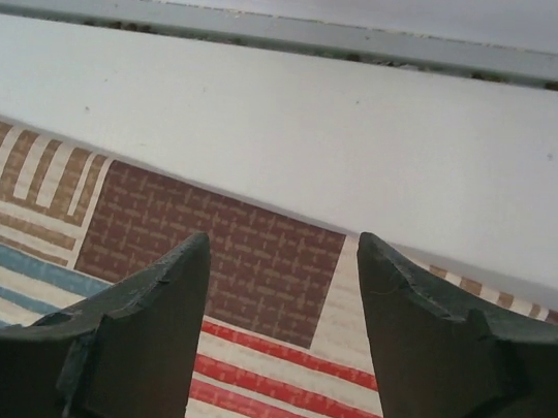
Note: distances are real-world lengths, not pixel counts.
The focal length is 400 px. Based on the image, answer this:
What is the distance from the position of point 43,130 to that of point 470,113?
0.335 metres

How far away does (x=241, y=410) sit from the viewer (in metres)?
0.289

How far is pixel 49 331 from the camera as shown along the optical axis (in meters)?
0.065

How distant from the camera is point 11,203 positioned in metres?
0.319

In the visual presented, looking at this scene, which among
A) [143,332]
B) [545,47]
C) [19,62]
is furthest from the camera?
[19,62]

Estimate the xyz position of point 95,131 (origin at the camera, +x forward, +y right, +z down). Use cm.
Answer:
(31.9, -14.5, -6.2)

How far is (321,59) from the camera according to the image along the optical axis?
1.017ft

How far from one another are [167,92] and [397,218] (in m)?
0.202

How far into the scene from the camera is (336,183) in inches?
11.83

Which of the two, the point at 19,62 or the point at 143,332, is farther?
the point at 19,62

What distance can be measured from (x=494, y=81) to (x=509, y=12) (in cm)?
5.3

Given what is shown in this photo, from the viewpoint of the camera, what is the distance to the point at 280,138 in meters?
0.307

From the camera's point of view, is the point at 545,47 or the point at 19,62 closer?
the point at 545,47

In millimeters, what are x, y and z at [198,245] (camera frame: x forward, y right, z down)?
(132, -26, 12)

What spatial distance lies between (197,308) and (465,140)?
0.248 metres

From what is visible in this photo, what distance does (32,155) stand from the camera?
321mm

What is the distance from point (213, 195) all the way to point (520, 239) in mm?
227

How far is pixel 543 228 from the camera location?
28.6 centimetres

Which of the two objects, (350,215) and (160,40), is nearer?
(350,215)

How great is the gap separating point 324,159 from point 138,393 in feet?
0.796

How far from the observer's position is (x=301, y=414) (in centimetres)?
28.6

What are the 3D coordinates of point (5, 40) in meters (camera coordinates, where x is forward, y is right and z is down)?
(0.334, -0.229, -0.141)

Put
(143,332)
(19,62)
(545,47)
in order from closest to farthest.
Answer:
1. (143,332)
2. (545,47)
3. (19,62)
